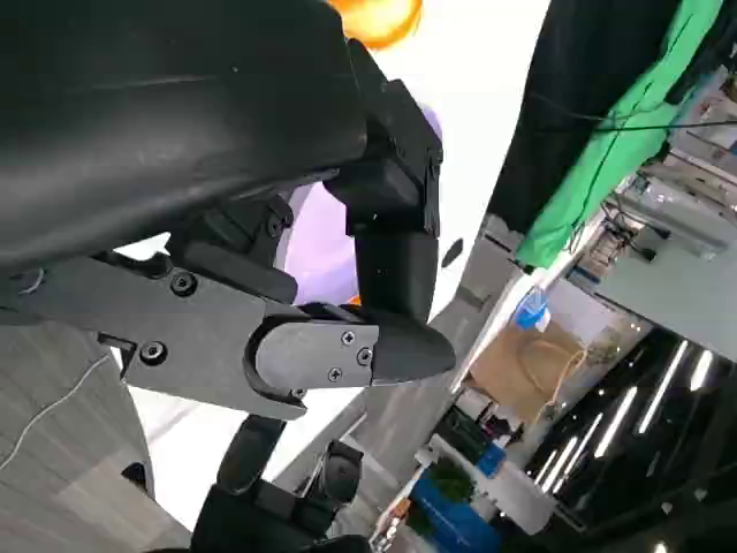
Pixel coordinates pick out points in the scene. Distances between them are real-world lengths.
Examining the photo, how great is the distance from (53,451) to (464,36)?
1.485 metres

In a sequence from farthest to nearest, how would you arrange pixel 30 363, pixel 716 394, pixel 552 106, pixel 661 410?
pixel 661 410 → pixel 716 394 → pixel 30 363 → pixel 552 106

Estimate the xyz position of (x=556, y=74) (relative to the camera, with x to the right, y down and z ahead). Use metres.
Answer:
(0.286, -0.321, 0.706)

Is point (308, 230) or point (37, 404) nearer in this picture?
point (308, 230)

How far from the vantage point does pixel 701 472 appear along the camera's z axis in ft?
12.282

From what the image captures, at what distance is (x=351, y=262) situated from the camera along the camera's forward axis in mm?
446

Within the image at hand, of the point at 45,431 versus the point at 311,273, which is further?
the point at 45,431

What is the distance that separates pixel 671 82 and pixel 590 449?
5634 mm

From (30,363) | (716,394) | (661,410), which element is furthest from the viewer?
(661,410)

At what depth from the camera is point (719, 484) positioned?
3.472m

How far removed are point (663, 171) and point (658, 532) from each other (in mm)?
4002

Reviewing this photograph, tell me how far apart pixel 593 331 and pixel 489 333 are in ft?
18.924

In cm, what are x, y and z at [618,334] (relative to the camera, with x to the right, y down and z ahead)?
(334.2, 77.6, 616.8)

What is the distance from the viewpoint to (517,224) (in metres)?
0.925

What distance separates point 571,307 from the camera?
642.3 centimetres

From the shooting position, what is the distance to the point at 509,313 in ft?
4.156

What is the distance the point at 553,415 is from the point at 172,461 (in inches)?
253.56

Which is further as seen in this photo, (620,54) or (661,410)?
(661,410)

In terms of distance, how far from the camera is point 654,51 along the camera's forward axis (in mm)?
625

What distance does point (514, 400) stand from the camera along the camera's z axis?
132.5 cm

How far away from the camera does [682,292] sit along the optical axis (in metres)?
1.163

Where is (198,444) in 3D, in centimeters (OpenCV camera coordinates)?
(-16.0, 15.1, 41.0)

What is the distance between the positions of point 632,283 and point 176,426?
3.962ft
